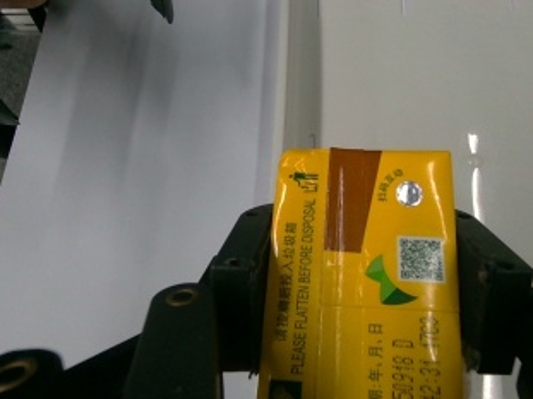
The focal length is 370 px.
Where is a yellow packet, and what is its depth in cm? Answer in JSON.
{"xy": [360, 341], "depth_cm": 7.5}
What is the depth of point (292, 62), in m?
0.21
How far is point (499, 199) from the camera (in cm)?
19.4
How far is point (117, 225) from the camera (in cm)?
20.4
